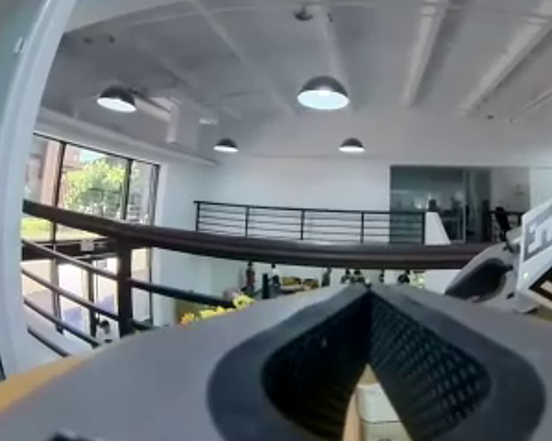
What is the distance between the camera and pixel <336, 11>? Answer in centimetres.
244.9
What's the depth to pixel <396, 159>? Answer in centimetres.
488.2
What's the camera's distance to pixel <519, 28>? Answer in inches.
75.5
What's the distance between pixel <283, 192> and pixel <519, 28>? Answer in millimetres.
4927
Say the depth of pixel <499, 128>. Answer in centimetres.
407.0
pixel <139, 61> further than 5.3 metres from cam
No.
